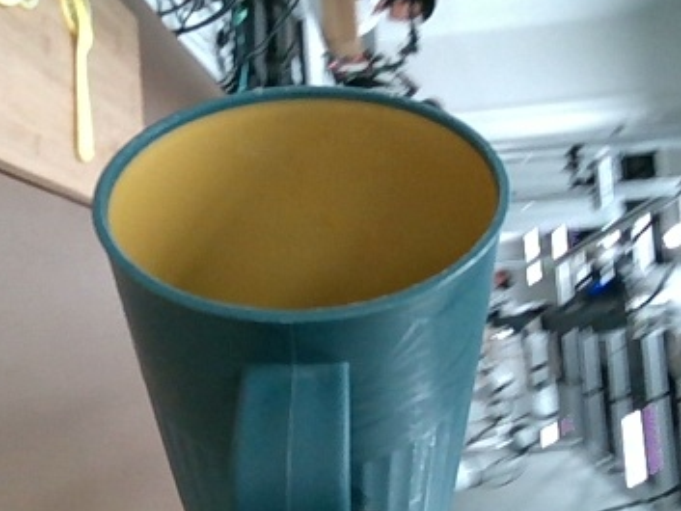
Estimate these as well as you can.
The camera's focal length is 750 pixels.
Q1. What distance separates the spot at <467, 259> from the camera? No need to be exact.
A1. 5 inches

Q2. Find the distance between the spot at <438, 151> and the camera. No need to be exact.
A2. 6 inches

Q3. What is the depth value of the spot at <81, 508>? No need to be exact.
A3. 26 inches

Q4. how far the spot at <467, 259> from the spot at <193, 351>
No need to be exact.
A4. 2 inches

Q5. In this image, which is closer: the spot at <653, 290> or the spot at <193, 351>?
A5. The spot at <193, 351>

Q6. Estimate how far from the lens the spot at <85, 388> is. No need to be exact.
A6. 27 inches

Q7. Give the depth of the spot at <367, 242> relative to the camera. No need to be exact.
A7. 7 inches

